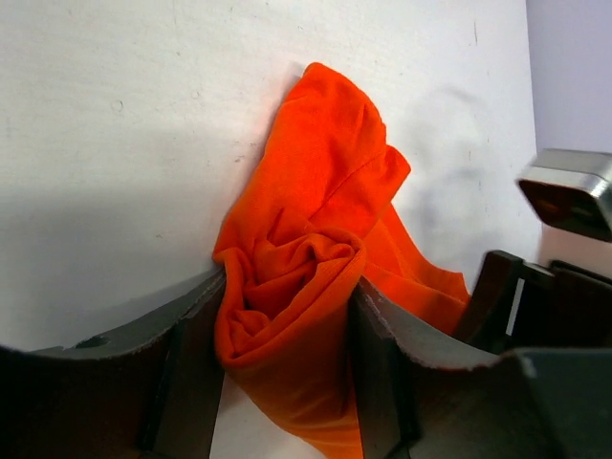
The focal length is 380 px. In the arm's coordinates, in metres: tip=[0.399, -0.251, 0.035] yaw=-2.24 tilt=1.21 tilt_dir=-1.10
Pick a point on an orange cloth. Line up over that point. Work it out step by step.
Orange cloth: pixel (288, 270)
Going straight down, the gripper lands at: (289, 276)
Offset right in the image: about -0.005 m
Offset up in the image: about 0.003 m
Image right, in the arm's axes = (cos(yaw), sin(yaw)) = (cos(-2.24), sin(-2.24)) = (-0.620, -0.784)
Image up, in the arm's axes = (-sin(yaw), cos(yaw)) = (0.784, -0.620)
Move = offset right * image right + offset up * image up = -0.005 * (-0.620, -0.784) + 0.003 * (0.784, -0.620) = (0.005, 0.002) m
Goal = tip + move = (0.399, -0.251) + (0.005, 0.002) = (0.404, -0.249) m
Length of the move = sqrt(0.005^2 + 0.002^2) = 0.005 m
Lined up already (within 0.02 m)? 0.005 < 0.02, so yes
